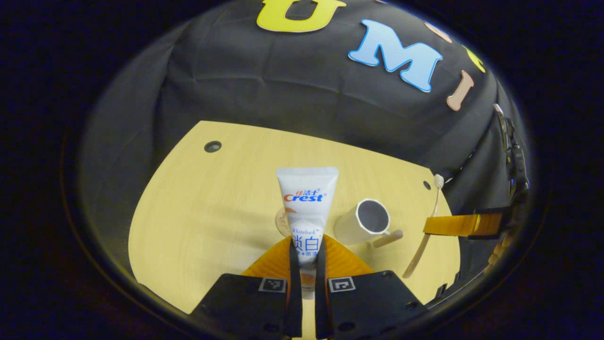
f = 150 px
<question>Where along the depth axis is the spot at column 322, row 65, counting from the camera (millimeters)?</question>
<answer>About 477 mm</answer>
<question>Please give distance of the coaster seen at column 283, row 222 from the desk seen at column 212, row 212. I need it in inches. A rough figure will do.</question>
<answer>About 7 in</answer>
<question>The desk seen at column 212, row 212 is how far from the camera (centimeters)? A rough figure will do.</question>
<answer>About 30 cm</answer>
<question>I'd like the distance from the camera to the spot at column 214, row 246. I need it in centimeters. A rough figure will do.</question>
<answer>About 24 cm</answer>
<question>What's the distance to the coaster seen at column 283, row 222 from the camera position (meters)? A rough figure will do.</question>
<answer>About 0.33 m</answer>
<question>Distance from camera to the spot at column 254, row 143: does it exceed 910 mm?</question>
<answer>Nope</answer>
